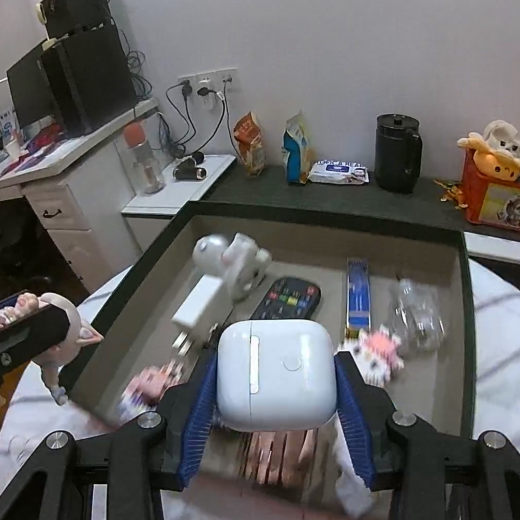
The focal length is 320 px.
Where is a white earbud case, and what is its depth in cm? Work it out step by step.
Location: (275, 368)
Edges: (217, 377), (334, 373)
Apparent span = sqrt((334 - 217)^2 + (377 - 373)^2) = 117 px
Real span: about 4.0 cm
Depth = focal length * real span / apparent span = 320 * 4.0 / 117 = 10.9 cm
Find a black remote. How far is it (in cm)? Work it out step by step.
Location: (290, 297)
Edges: (263, 298), (320, 298)
Apparent span = 320 - 263 = 57 px
Real span: about 4.9 cm
Depth = focal length * real span / apparent span = 320 * 4.9 / 57 = 27.5 cm
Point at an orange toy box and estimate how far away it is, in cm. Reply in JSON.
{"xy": [517, 206], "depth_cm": 69.7}
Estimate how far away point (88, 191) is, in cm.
87.5
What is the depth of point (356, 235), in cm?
28.7
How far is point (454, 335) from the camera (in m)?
0.220
